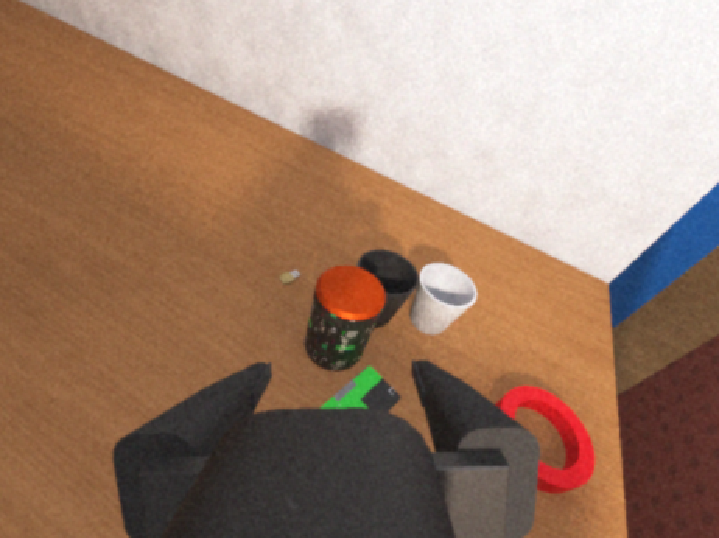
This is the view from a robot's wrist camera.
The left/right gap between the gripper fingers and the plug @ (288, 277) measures nine centimetres to the left.
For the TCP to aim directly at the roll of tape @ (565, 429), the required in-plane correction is twenty-five centimetres to the right and nineteen centimetres down.
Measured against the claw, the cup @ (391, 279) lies right.
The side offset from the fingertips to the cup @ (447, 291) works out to thirteen centimetres to the right.
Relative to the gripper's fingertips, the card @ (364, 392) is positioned one centimetre to the right, fourteen centimetres down and twenty-two centimetres forward.
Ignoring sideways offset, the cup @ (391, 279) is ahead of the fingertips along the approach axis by thirty-two centimetres.
